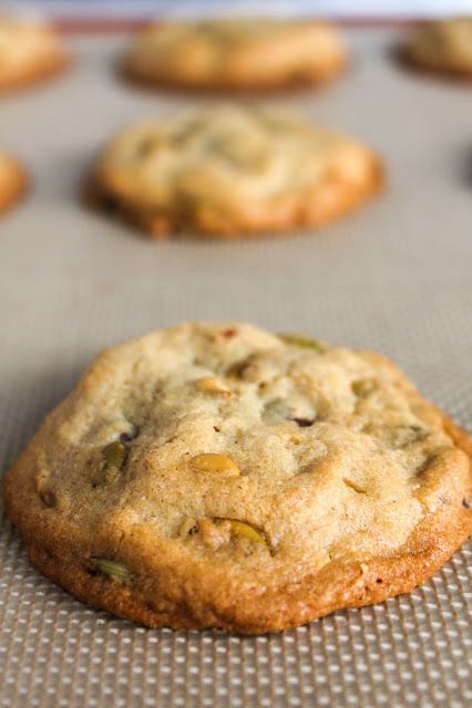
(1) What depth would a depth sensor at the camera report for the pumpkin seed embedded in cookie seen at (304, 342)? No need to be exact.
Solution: 0.27 meters
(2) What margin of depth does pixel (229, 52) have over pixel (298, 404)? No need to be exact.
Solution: 0.15 meters
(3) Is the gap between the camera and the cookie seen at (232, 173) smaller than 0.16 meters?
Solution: no
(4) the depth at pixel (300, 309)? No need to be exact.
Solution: 0.30 meters
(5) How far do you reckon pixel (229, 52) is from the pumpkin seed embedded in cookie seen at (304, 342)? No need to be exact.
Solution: 0.16 meters
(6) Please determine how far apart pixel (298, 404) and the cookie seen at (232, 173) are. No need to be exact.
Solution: 0.09 meters
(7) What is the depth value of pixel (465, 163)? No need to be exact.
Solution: 0.36 meters
